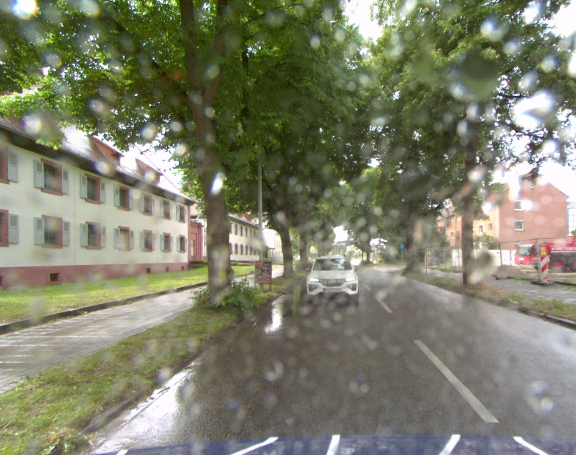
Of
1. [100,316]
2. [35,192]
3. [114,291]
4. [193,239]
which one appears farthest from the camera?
[193,239]

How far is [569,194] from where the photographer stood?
43696mm

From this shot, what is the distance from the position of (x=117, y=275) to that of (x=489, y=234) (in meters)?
46.5

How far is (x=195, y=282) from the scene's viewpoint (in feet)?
59.6

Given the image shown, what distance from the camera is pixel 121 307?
10.9 meters

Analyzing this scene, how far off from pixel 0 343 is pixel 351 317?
7082 millimetres

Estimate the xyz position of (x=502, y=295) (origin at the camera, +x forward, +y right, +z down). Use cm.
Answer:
(1143, 766, 239)

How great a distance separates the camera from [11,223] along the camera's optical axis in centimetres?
1867

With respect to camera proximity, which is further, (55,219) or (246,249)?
(246,249)

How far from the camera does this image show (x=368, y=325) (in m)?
7.85

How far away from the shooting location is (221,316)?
27.9ft

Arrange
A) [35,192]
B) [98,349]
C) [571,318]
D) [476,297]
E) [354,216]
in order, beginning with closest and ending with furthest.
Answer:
[98,349] → [571,318] → [476,297] → [35,192] → [354,216]

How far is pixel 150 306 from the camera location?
441 inches

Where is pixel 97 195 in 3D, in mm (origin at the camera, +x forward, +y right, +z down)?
(24877, -11805, -1890)

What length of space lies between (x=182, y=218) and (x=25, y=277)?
61.6ft

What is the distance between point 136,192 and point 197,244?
1285cm

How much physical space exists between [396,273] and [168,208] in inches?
838

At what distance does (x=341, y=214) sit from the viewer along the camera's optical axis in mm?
54245

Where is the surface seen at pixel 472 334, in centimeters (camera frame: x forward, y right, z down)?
(663, 380, 217)

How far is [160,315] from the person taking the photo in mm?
9552

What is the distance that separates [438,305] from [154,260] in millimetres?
25913

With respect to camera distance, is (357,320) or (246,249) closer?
(357,320)

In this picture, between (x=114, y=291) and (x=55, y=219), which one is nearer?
(x=114, y=291)
